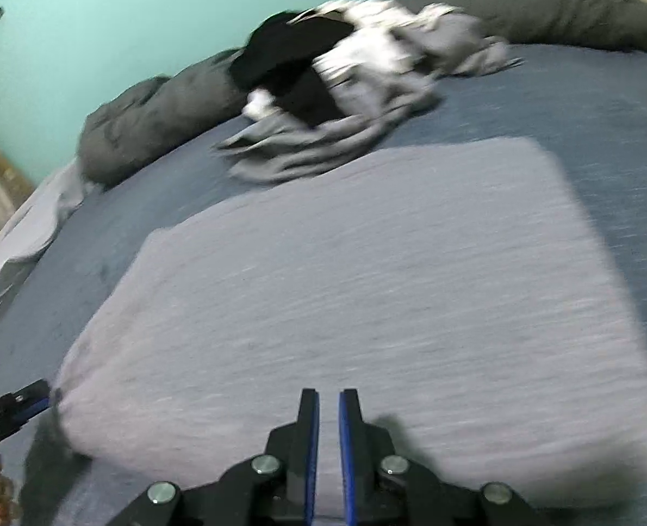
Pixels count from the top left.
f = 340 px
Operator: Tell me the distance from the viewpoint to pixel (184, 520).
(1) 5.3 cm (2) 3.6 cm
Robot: (1) 5.3 cm
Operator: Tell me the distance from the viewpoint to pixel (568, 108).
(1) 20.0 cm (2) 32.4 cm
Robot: (2) 32.4 cm
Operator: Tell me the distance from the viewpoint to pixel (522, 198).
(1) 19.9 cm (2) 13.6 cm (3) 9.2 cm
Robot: (1) 19.9 cm
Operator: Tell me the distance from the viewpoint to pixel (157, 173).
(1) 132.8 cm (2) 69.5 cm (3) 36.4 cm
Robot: (2) 69.5 cm
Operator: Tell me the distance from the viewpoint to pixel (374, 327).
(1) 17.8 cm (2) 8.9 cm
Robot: (1) 17.8 cm
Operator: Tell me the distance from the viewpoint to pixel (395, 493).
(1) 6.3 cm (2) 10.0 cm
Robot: (1) 6.3 cm
